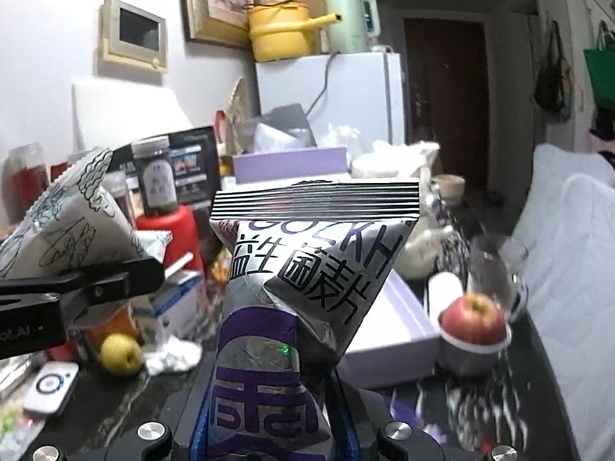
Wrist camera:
> If paper is unrolled rightward across the image from beyond both, which of the red apple @ <472, 314> or the crumpled tissue vanishes under it second?
the red apple
> Which direction, left or right, must x grow across the image so that the crumpled tissue gets a smaller x than the red apple @ <472, 314>?
right
> If the photo were rotated 180 degrees, which side would the small metal bowl @ <469, 361> end up on, right or left?
left
> With the gripper at the image centre, which of its sides is less likely to bump the yellow-green apple @ <118, 353>, right or left?
right
